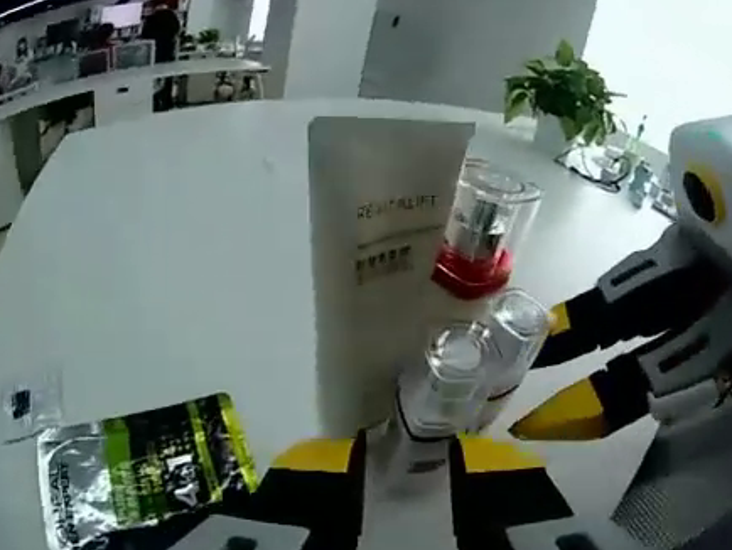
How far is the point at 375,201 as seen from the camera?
10.2 centimetres

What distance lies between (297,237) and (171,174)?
0.275 meters

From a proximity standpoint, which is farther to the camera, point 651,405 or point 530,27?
point 530,27

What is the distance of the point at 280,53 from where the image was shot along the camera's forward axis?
2272 mm

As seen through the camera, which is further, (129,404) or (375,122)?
(129,404)

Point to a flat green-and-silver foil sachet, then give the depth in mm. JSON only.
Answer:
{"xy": [140, 473], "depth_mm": 157}

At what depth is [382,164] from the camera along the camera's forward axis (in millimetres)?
98

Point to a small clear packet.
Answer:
(22, 407)

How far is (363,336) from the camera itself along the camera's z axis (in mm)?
129

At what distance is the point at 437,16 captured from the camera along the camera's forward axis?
2413mm

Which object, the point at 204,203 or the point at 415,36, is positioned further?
the point at 415,36

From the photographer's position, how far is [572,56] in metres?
0.829

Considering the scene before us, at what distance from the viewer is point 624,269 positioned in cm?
15.0

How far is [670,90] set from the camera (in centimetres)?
129.9

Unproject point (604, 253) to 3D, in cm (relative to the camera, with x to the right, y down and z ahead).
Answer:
(37.0, -3.2, 46.5)

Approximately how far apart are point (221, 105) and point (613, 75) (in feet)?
7.263

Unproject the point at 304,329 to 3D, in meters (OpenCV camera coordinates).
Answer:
(-0.049, 0.043, 0.277)

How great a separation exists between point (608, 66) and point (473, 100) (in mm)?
1111

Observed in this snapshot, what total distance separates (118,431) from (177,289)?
14.5 centimetres
